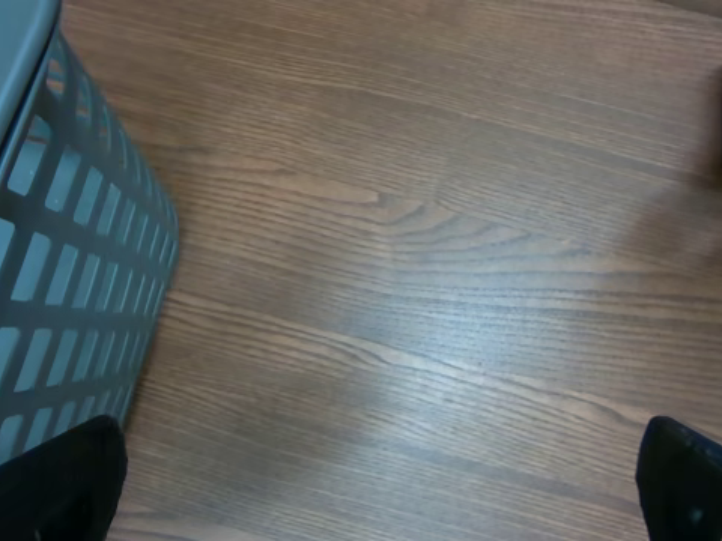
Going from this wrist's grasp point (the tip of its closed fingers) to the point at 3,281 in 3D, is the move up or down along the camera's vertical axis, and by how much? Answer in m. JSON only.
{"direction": "up", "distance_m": 0.030}

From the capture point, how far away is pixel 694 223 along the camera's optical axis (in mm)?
414

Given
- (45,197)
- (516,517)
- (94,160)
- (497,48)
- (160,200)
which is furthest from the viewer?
(497,48)

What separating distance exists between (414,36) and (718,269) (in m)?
0.334

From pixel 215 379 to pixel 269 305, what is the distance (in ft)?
0.232

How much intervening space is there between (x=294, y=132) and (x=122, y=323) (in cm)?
20.7

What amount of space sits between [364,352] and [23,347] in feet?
0.773

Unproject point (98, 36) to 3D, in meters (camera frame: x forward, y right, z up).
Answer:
(0.428, -0.228, 0.203)

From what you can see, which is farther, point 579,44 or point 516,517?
point 579,44

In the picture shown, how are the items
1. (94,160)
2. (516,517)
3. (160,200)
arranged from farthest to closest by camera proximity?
(516,517) → (160,200) → (94,160)

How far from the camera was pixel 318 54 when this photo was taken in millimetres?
429

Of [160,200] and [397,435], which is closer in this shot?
[160,200]

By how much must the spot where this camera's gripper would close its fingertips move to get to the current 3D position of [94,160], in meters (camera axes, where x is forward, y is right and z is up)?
(0.131, -0.124, 0.085)

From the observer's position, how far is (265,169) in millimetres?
412

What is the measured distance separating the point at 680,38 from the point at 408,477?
0.462 metres

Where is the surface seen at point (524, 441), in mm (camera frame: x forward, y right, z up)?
(383, 130, -136)

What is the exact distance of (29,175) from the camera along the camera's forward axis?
0.182m

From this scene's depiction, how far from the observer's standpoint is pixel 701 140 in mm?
426

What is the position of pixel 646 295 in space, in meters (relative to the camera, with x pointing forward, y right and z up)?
(0.403, 0.241, -0.021)

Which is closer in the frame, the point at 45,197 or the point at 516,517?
the point at 45,197

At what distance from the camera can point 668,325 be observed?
1.311ft

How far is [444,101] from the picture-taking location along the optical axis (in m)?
0.425

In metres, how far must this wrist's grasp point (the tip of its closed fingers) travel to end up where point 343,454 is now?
0.304

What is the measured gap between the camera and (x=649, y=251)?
40.9 cm

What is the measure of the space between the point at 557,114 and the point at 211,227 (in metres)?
0.314

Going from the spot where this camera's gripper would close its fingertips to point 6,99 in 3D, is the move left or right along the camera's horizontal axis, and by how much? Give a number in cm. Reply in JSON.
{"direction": "left", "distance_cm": 10.3}

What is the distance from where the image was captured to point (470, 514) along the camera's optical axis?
373mm
